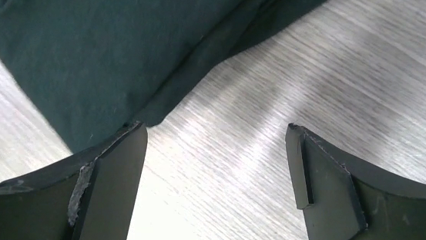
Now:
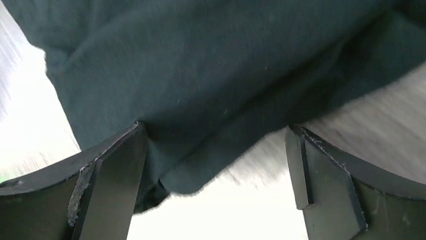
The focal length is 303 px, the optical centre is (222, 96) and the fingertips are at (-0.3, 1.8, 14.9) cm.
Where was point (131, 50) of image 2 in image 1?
out of view
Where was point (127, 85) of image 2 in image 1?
[78, 24]
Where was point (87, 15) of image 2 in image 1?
out of view
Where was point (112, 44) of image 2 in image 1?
out of view
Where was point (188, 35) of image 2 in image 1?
out of view
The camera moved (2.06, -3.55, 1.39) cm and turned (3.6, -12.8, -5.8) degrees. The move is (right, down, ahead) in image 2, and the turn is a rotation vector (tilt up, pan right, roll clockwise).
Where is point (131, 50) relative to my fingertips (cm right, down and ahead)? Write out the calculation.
Match in image 1: out of view, so can't triangulate
Estimated depth ≈ 17.8 cm
Right of the camera = (x − centre x) × depth ÷ focal length = (131 − 222) × 17.8 ÷ 303 = -5.3 cm
Down from the camera = (y − centre y) × depth ÷ focal length = (50 − 96) × 17.8 ÷ 303 = -2.7 cm
Offset = (right, down, depth) − fingertips = (-5.3, -2.7, 17.8) − (-0.3, 1.8, 14.9) = (-5.0, -4.5, 2.9) cm
Between the fingers? no
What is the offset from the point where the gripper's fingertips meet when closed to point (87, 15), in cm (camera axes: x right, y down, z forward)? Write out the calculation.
Match in image 1: out of view, so can't triangulate
Estimated depth ≈ 19.9 cm
Right of the camera = (x − centre x) × depth ÷ focal length = (87 − 222) × 19.9 ÷ 303 = -8.9 cm
Down from the camera = (y − centre y) × depth ÷ focal length = (15 − 96) × 19.9 ÷ 303 = -5.3 cm
Offset = (right, down, depth) − fingertips = (-8.9, -5.3, 19.9) − (-0.3, 1.8, 14.9) = (-8.6, -7.1, 5.0) cm
Between the fingers? no
